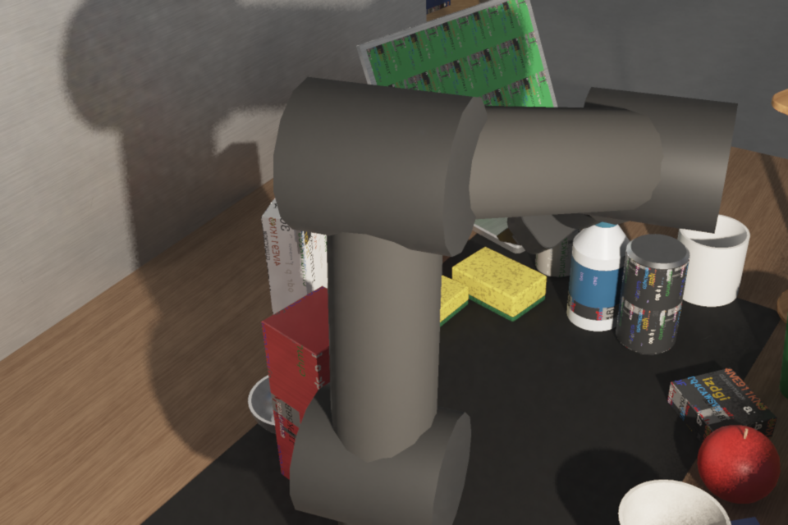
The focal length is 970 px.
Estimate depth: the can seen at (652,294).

Roughly 102.4 centimeters

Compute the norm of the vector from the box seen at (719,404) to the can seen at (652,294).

Roughly 13.3 centimeters

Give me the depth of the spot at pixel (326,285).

Roughly 107.4 centimeters

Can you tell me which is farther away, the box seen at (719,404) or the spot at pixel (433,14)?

The spot at pixel (433,14)

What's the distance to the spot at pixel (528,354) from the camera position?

Roughly 108.0 centimeters

